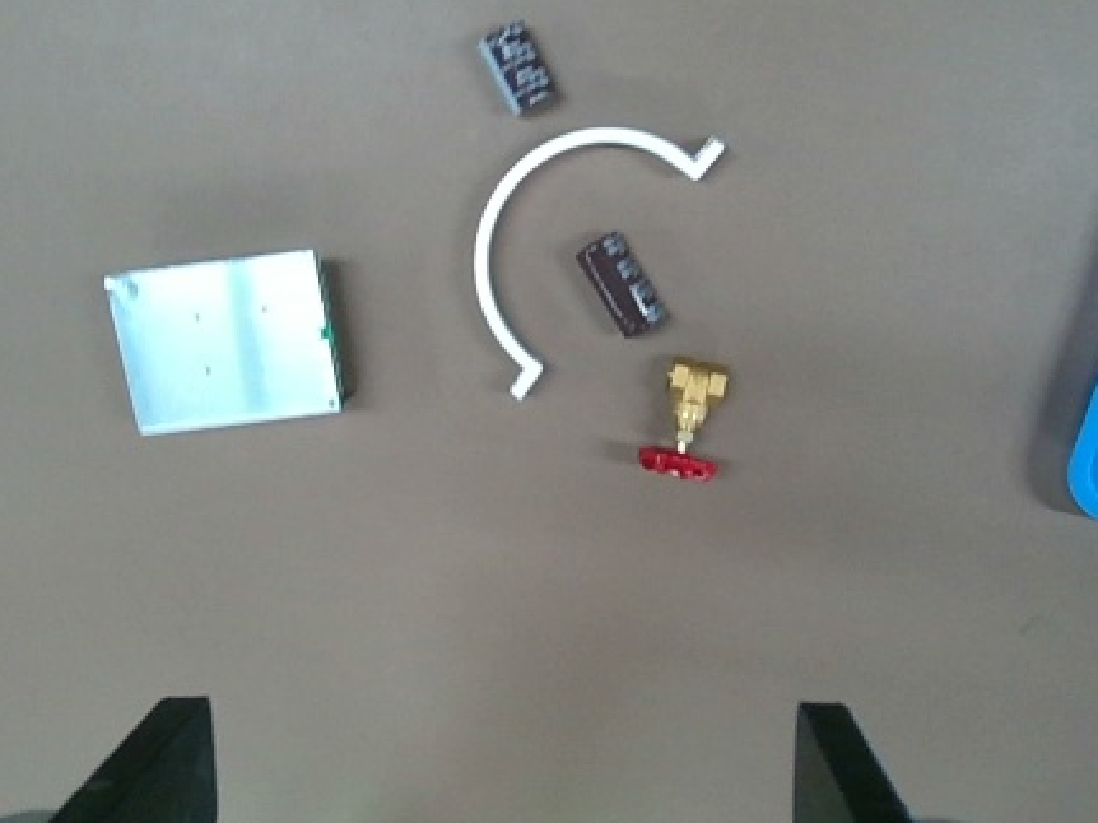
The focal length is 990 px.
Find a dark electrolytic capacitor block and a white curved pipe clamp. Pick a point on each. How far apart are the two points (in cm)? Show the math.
Dark electrolytic capacitor block: at (612, 268), depth: about 59.9 cm
White curved pipe clamp: at (605, 136), depth: about 59.7 cm
Offset across the image: about 8.0 cm
Depth offset = 59.9 - 59.7 = 0.2 cm
Straight-line distance = sqrt(offset across the image^2 + depth offset^2) = sqrt(8.0^2 + 0.2^2) = 8.0 cm
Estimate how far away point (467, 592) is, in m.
0.676
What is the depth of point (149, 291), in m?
0.594
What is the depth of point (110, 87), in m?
0.603
